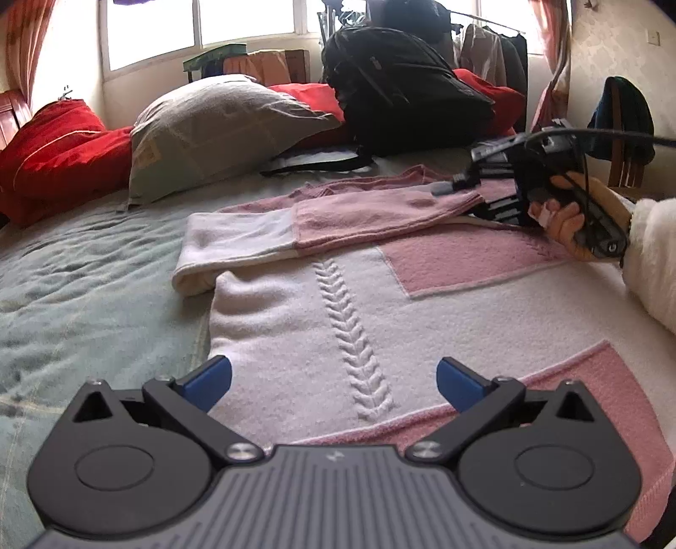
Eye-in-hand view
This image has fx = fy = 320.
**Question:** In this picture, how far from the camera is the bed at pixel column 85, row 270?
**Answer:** 0.318 m

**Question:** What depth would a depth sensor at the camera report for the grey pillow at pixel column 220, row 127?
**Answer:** 0.539 m

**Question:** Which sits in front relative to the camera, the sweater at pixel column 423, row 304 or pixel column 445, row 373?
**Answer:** Pixel column 445, row 373

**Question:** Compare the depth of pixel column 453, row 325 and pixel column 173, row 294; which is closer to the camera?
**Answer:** Pixel column 453, row 325

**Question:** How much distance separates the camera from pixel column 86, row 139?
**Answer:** 0.690 m

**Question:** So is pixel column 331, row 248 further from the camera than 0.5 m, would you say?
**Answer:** No

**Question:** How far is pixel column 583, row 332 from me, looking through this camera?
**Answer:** 0.190 m

